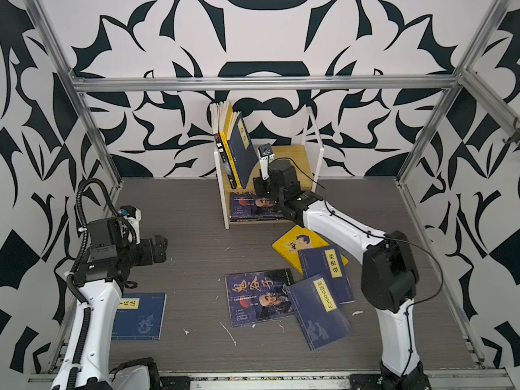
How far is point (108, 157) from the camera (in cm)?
118.0
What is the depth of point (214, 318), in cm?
87.3
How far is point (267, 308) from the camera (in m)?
0.884
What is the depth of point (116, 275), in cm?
55.1
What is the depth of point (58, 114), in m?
0.889
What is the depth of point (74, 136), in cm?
97.4
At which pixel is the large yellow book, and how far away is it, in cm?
(227, 117), 81.7 cm
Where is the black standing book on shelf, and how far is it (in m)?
(215, 122), 0.799 m
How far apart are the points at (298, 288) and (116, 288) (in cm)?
54.1
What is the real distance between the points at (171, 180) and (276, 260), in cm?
57.6
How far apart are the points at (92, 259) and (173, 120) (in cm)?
63.1
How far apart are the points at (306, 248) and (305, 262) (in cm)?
6.3
